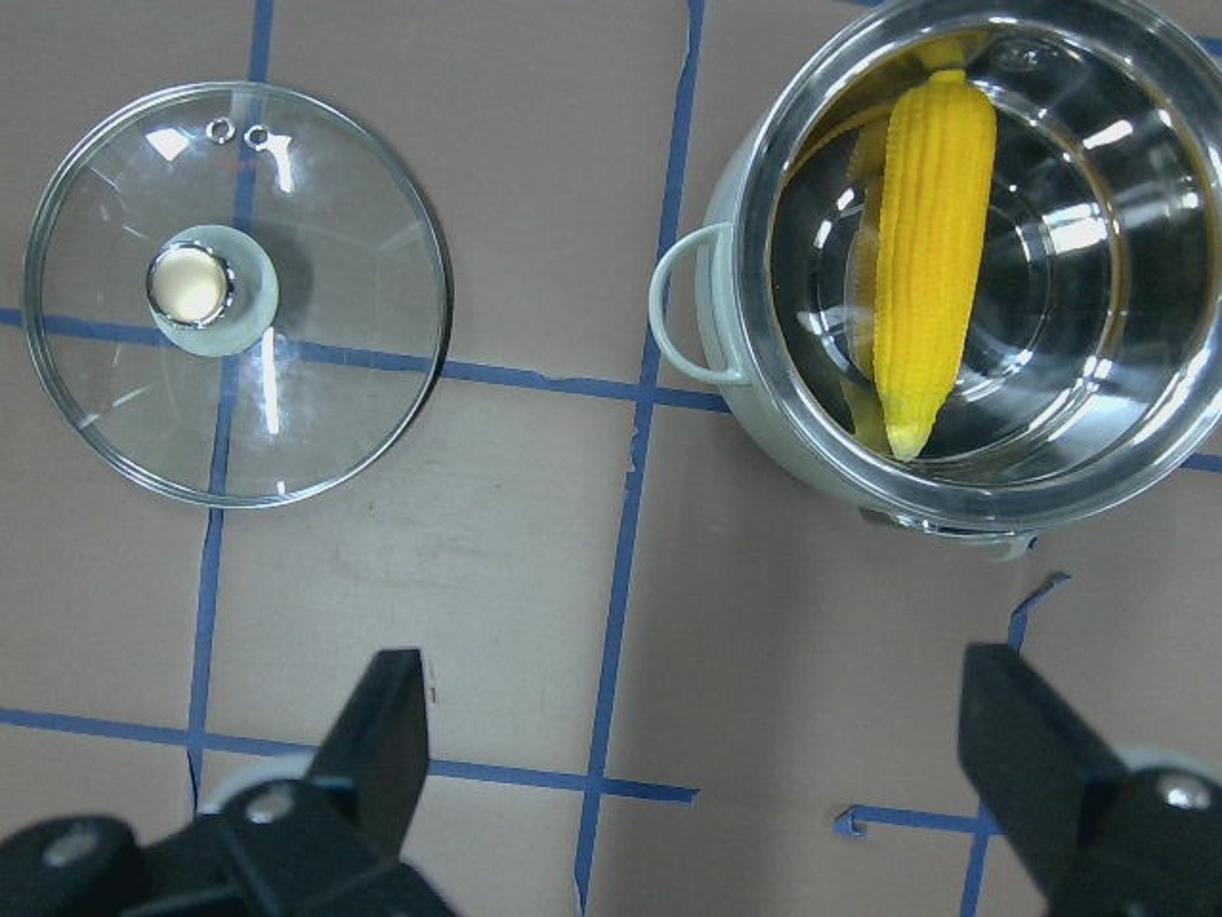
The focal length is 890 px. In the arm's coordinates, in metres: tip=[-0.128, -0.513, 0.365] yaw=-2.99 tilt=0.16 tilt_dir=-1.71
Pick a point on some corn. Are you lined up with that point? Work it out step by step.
Corn: pixel (944, 123)
Where the gripper would land: (633, 486)
Offset right in the image ≈ 0.147 m
Offset up in the image ≈ 0.179 m
Image right, in the arm's axes = (cos(yaw), sin(yaw)) = (cos(-2.99), sin(-2.99)) = (-0.989, -0.151)
Image up, in the arm's axes = (-sin(yaw), cos(yaw)) = (0.151, -0.989)
Move = offset right * image right + offset up * image up = 0.147 * (-0.989, -0.151) + 0.179 * (0.151, -0.989) = (-0.118, -0.199) m
Target = tip + move = (-0.128, -0.513) + (-0.118, -0.199) = (-0.246, -0.712) m
Distance to move = sqrt((-0.118)^2 + (-0.199)^2) = 0.231 m
Lined up (within 0.02 m)? 0.231 >= 0.02, so no
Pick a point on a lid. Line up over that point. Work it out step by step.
Lid: pixel (235, 304)
Where the gripper would land: (633, 486)
Offset right in the image ≈ -0.204 m
Offset up in the image ≈ 0.102 m
Image right, in the arm's axes = (cos(yaw), sin(yaw)) = (cos(-2.99), sin(-2.99)) = (-0.989, -0.151)
Image up, in the arm's axes = (-sin(yaw), cos(yaw)) = (0.151, -0.989)
Move = offset right * image right + offset up * image up = -0.204 * (-0.989, -0.151) + 0.102 * (0.151, -0.989) = (0.217, -0.070) m
Target = tip + move = (-0.128, -0.513) + (0.217, -0.070) = (0.089, -0.583) m
Distance to move = sqrt(0.217^2 + (-0.070)^2) = 0.228 m
Lined up before moving (within 0.02 m)? 0.228 >= 0.02, so no
